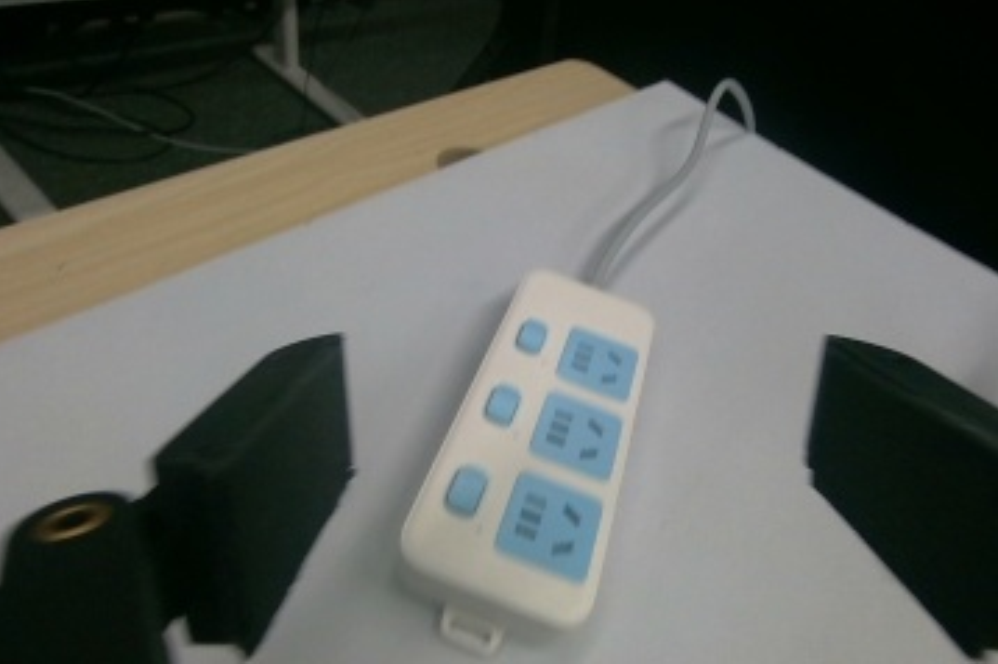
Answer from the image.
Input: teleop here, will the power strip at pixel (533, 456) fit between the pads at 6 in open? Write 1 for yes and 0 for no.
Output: 1
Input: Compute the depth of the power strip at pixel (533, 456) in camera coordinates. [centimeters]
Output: Somewhere near 23.8 cm.
